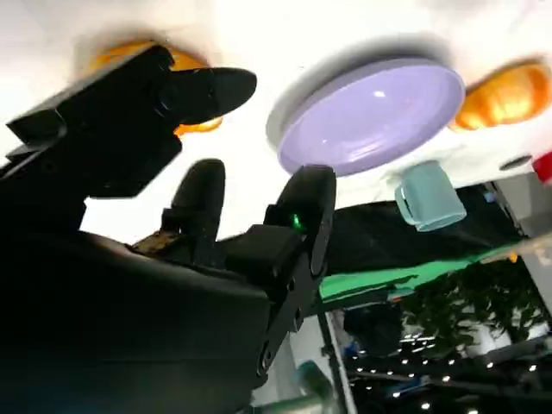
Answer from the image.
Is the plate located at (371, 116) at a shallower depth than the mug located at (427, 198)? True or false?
true
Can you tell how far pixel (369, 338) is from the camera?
318.9 cm
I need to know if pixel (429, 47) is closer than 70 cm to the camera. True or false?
true
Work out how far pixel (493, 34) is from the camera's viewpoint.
29.5 cm
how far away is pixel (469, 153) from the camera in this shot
53.3 cm
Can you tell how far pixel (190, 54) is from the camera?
23.9 cm
